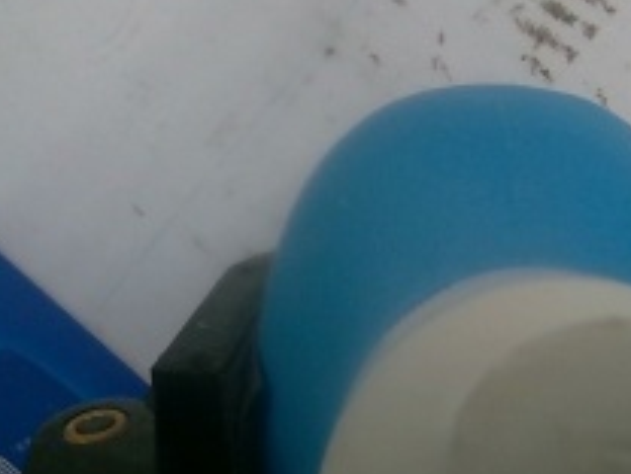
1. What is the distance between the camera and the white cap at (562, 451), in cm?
approx. 5.3 cm
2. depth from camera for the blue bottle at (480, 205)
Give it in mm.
approx. 75 mm
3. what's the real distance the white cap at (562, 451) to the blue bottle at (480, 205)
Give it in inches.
approx. 1.2 in
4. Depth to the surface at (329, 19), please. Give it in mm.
approx. 250 mm
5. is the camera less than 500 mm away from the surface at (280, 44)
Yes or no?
yes
